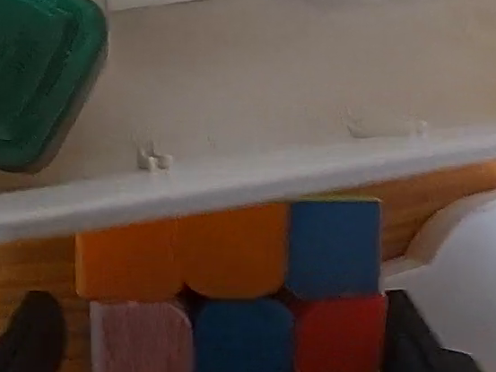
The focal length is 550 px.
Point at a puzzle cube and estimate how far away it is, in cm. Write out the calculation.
Location: (236, 348)
Edge pixels: (194, 351), (293, 346)
Size in pixels = √((293 - 194)² + (351 - 346)²) = 99 px
Actual size ≈ 1.8 cm
Depth = focal length · actual size / size in pixels = 550 · 1.8 / 99 = 10.0 cm
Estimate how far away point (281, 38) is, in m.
0.152
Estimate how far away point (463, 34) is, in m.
0.162
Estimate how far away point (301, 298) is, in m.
0.095
